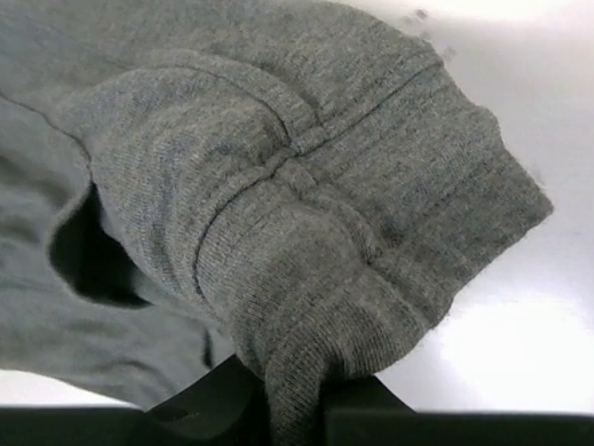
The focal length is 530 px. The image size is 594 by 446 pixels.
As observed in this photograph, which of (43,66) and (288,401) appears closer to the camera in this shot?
(288,401)

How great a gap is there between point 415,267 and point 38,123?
21.5 cm

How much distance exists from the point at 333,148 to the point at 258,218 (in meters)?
0.03

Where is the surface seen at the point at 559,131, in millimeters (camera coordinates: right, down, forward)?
(124, -43, 243)

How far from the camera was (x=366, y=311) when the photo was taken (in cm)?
10.1

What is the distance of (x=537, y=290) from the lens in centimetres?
26.4

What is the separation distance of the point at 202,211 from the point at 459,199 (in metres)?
0.06

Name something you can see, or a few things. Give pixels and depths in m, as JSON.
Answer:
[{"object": "shorts", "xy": [287, 187], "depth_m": 0.120}]

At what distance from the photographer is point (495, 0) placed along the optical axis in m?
0.23

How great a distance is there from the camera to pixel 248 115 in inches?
4.95

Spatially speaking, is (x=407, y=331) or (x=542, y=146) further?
(x=542, y=146)

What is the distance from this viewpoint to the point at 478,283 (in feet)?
0.88

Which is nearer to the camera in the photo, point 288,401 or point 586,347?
point 288,401

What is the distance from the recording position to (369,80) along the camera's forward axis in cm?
12.8

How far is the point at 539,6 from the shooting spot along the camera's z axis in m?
0.23

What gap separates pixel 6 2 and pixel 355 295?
239 mm

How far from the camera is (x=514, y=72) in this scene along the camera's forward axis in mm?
240

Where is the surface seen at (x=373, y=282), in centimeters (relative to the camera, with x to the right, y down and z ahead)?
(1.6, 1.2, 10.8)
